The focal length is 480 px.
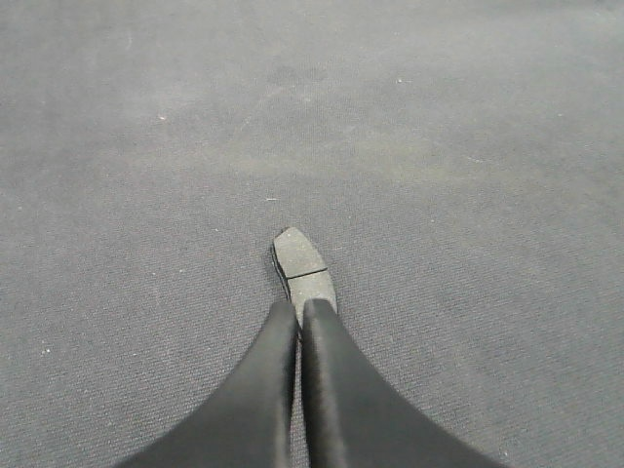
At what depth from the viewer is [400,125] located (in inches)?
20.37

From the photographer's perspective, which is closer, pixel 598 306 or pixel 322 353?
pixel 322 353

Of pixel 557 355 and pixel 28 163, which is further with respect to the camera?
pixel 28 163

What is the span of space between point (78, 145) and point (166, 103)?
104 millimetres

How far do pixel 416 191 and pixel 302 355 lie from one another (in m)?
0.361

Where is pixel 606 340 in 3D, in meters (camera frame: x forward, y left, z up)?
(0.347, -0.222, -0.093)

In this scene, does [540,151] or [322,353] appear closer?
[322,353]

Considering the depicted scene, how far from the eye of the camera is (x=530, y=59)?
62.8 cm

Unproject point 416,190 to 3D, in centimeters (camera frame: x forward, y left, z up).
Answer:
(44.6, -11.0, 2.0)

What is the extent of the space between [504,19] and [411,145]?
1.173 ft

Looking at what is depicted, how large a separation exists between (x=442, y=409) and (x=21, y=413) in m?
0.261

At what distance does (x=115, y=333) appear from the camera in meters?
0.335

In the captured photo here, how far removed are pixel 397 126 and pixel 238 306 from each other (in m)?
0.274

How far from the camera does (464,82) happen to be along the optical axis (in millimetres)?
583

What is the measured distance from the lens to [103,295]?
355 millimetres

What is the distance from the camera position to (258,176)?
0.452 meters

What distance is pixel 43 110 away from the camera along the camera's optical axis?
20.09 inches

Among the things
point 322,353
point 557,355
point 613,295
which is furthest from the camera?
point 613,295

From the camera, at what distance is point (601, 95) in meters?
0.575

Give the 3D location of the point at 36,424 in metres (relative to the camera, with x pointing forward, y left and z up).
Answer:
(0.291, 0.157, -0.128)

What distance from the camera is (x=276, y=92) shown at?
0.553m

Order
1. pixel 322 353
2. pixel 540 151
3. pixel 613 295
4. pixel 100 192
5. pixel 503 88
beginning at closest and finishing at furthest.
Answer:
pixel 322 353, pixel 613 295, pixel 100 192, pixel 540 151, pixel 503 88

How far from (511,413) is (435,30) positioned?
0.535m
